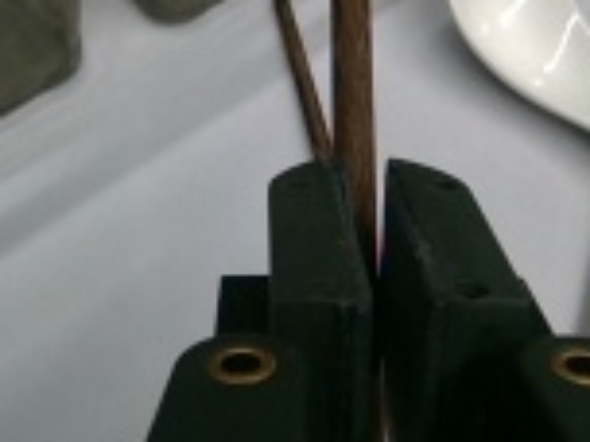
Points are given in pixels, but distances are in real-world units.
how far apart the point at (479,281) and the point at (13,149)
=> Approximately 0.155 m.
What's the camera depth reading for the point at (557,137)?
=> About 0.234 m.
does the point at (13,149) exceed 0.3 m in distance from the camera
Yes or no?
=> no
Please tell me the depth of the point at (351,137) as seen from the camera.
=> Approximately 0.109 m.
